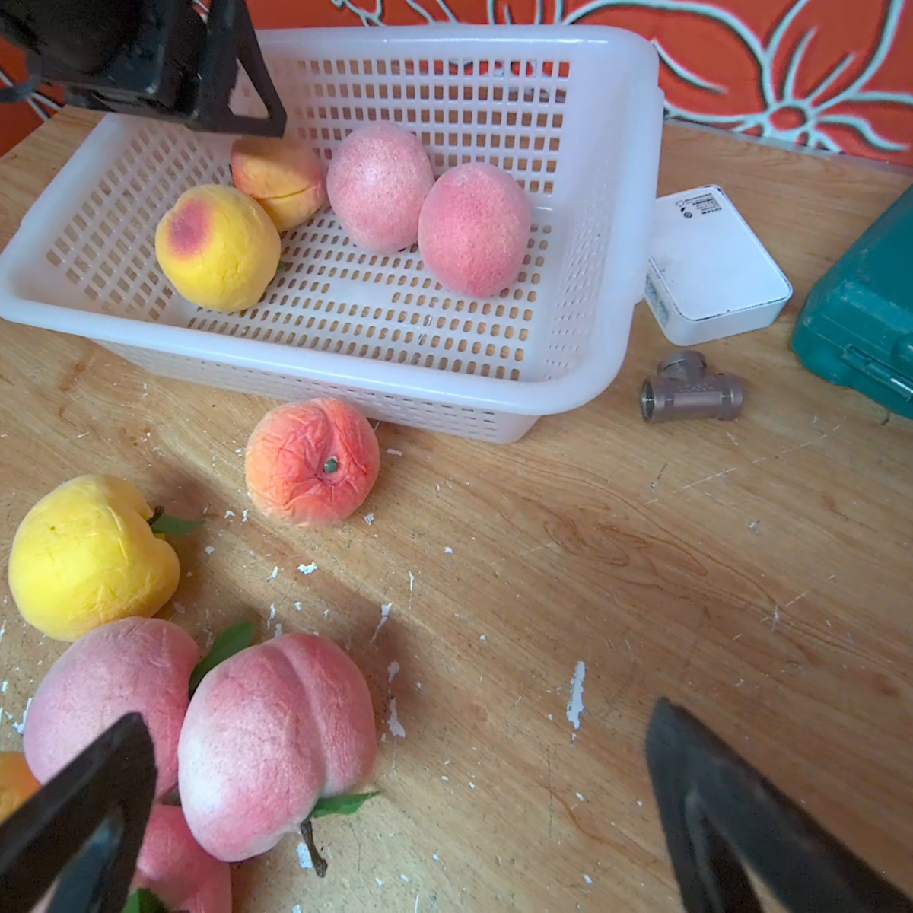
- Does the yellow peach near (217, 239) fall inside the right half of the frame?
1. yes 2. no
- 2.
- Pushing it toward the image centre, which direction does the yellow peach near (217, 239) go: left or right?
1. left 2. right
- 2.
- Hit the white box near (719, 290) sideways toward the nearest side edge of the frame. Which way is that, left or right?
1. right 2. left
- 1.
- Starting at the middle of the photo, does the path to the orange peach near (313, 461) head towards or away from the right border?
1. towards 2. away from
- 2.
